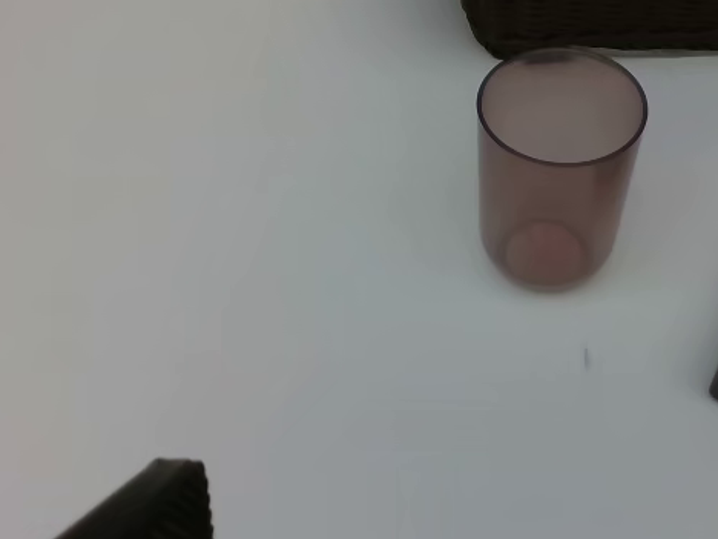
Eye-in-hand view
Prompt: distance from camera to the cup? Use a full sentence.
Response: The camera depth at the cup is 36.7 cm.

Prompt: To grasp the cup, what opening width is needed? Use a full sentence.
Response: The estimated width of the cup is 6.4 cm.

